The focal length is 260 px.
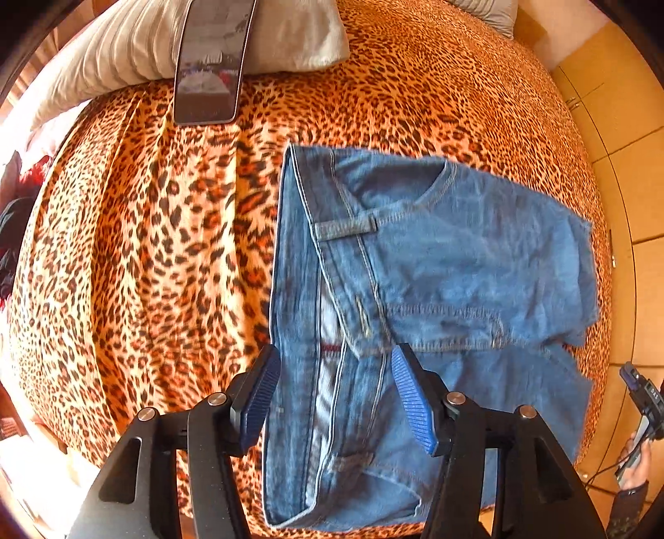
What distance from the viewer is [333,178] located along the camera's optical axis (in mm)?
207

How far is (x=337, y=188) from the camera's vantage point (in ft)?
0.68

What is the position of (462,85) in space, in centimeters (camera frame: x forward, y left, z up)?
(28.4, -21.1, 32.1)

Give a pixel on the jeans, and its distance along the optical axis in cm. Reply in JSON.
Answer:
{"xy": [436, 290], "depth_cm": 20.6}

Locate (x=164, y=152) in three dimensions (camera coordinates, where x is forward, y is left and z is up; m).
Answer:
(0.190, 0.171, 0.129)

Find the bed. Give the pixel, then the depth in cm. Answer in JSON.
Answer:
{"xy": [145, 249], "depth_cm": 17.9}

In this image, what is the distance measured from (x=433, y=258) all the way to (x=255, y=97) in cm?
25.3

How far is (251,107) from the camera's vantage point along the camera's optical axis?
0.22 meters

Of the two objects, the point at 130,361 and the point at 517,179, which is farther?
the point at 517,179

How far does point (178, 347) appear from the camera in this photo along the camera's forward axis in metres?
0.18

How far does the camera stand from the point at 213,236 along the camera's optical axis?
19.3 cm

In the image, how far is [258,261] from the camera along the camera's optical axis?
197 mm

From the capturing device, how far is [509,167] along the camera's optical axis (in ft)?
0.87

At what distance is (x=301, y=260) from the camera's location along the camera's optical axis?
196mm

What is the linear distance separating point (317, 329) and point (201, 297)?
0.321 feet

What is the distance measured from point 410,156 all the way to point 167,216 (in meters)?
0.25

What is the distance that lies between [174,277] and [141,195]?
0.303 feet

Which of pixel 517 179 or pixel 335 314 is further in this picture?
pixel 517 179
